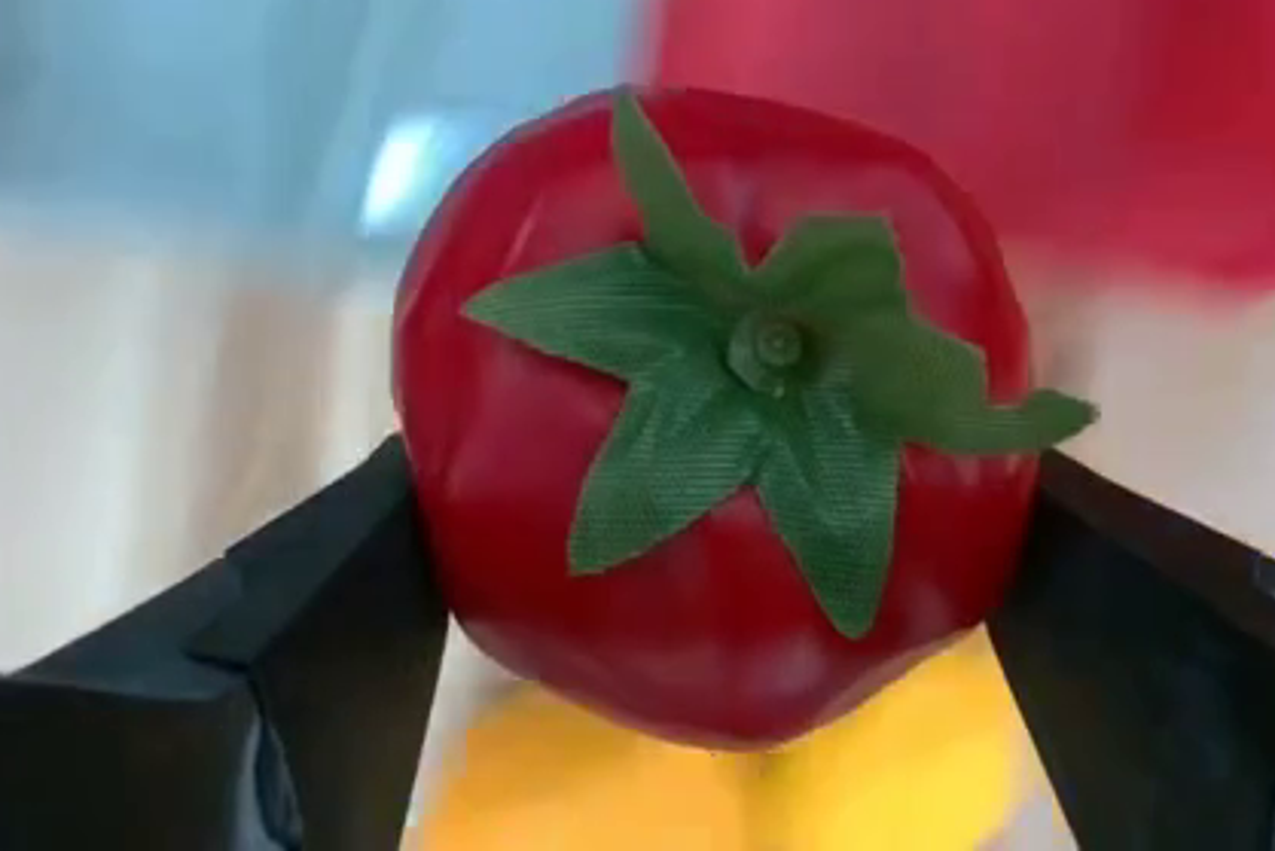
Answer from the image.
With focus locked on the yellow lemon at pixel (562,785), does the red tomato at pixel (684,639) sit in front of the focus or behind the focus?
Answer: in front of the focus
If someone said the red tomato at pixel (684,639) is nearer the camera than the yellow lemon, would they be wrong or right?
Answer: right
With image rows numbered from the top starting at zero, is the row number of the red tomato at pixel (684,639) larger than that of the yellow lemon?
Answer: no
